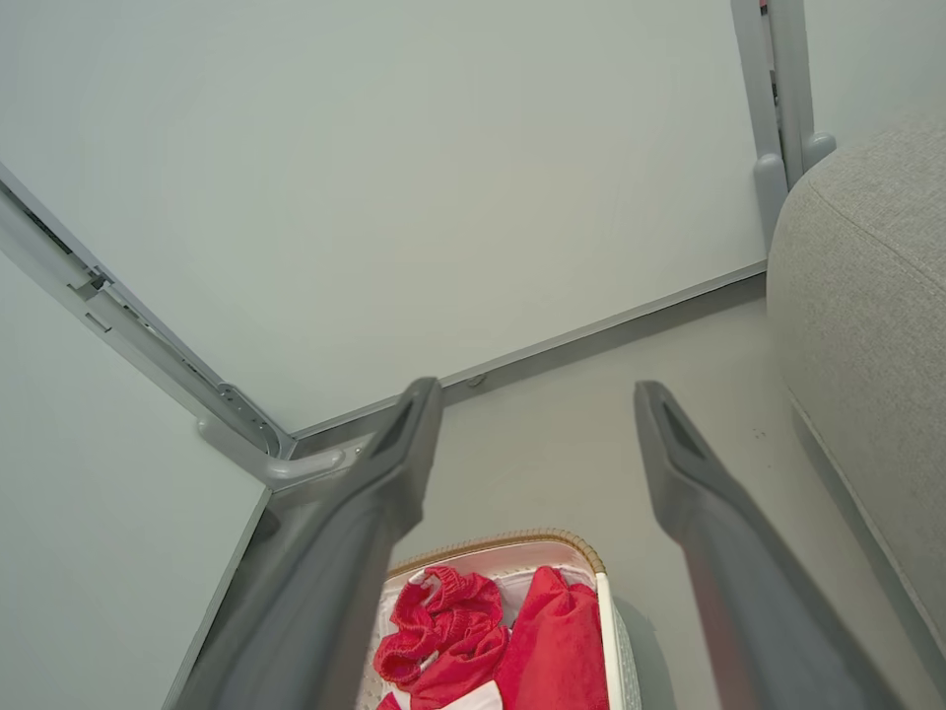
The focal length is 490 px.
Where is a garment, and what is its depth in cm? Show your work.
Location: (448, 614)
Opposite edges: (392, 621), (497, 663)
Size in the image = √((497 - 392)² + (663 - 621)²) = 113 px
True size ≈ 11.1 cm
Depth = focal length · true size / size in the image = 490 · 11.1 / 113 = 48.1 cm
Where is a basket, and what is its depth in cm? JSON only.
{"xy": [506, 558], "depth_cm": 50.4}
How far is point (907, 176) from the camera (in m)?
0.32
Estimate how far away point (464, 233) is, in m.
0.73
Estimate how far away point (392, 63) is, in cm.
59.3
